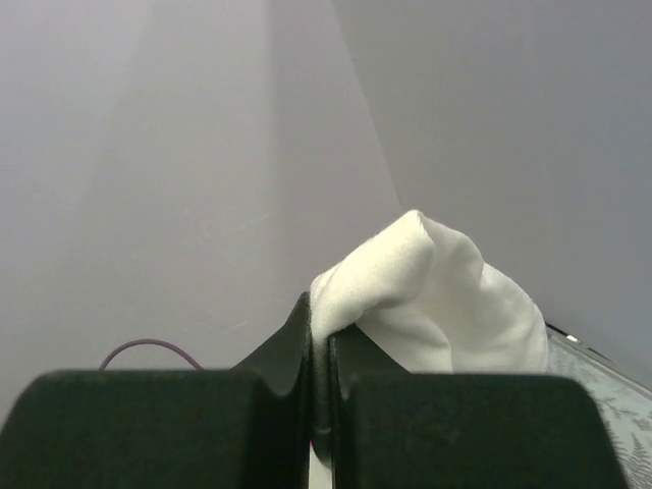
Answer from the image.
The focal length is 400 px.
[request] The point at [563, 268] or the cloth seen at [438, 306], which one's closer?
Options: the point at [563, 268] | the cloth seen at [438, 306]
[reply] the cloth seen at [438, 306]
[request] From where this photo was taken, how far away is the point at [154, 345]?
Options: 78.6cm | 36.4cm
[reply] 78.6cm
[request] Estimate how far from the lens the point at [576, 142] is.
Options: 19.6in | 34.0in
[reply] 19.6in
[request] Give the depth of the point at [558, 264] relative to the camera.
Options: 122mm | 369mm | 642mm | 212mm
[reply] 642mm
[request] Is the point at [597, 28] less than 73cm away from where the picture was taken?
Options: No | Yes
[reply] Yes
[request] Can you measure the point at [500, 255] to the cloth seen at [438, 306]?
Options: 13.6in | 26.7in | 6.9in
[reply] 26.7in
